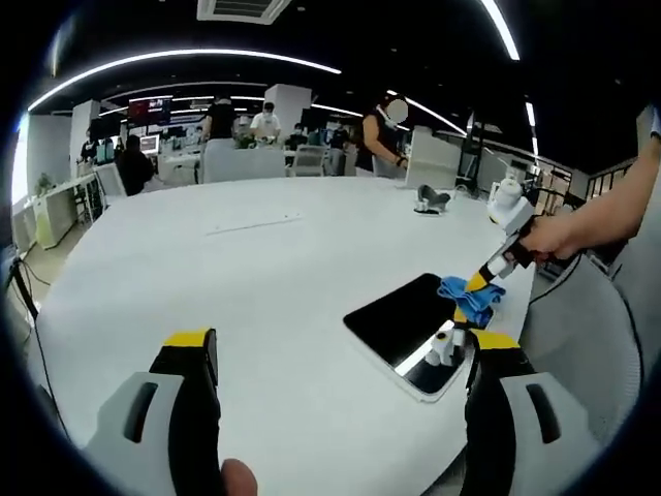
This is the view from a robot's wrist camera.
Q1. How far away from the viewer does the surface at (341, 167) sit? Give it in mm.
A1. 4119 mm

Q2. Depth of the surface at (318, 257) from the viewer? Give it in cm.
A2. 44.3 cm

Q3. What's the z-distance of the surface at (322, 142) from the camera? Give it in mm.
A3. 3728 mm

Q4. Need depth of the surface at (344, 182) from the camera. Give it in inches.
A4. 49.7 in

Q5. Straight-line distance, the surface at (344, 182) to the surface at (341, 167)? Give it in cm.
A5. 307.4 cm

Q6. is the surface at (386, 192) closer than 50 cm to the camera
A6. nope

